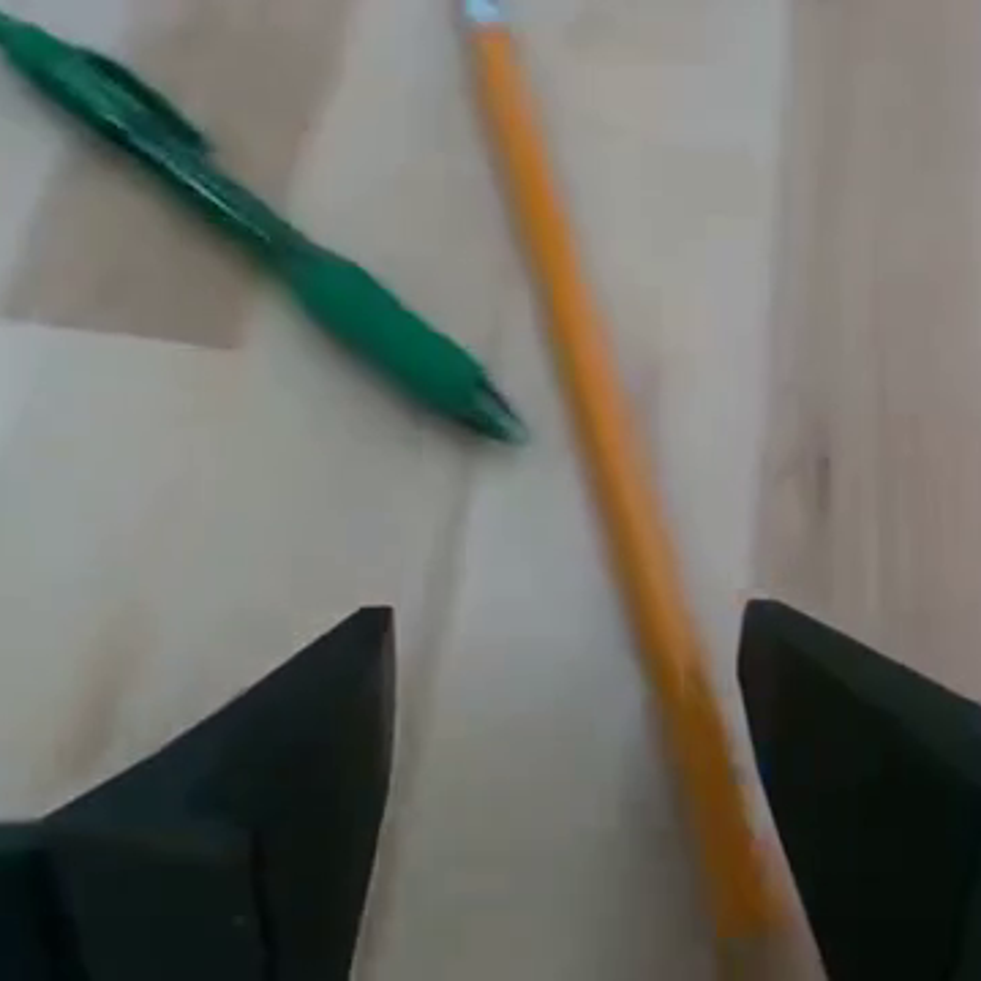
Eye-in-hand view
**Question:** In the picture from the camera on the wrist, what's the up/down difference between the dark green pen and the gripper's direction line?
**Answer:** up 7.1 centimetres

**Question:** What is the lateral distance, with direction, from the gripper tips to the orange pencil?
**Answer:** right 1.7 centimetres

**Question:** What's the approach distance from the fingertips to the orange pencil?
**Answer:** 1.6 centimetres

**Question:** side-to-side offset of the dark green pen from fingertips
**Answer:** left 8.5 centimetres

**Question:** If the hand keeps moving straight where it points, how far until the fingertips are level with the dark green pen?
**Answer:** 8.2 centimetres

